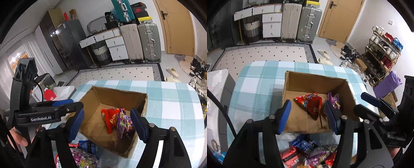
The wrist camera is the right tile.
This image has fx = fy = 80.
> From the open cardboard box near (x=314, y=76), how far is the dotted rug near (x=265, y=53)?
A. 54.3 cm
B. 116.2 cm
B
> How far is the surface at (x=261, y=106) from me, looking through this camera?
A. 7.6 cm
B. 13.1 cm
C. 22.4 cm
C
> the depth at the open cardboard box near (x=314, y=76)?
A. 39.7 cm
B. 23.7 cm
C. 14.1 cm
B
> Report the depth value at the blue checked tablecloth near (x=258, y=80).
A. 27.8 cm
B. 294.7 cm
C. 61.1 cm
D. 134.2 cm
A
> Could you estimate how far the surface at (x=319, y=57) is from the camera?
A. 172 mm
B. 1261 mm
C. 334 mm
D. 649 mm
B
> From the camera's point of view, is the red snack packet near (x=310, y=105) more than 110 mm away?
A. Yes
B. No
A
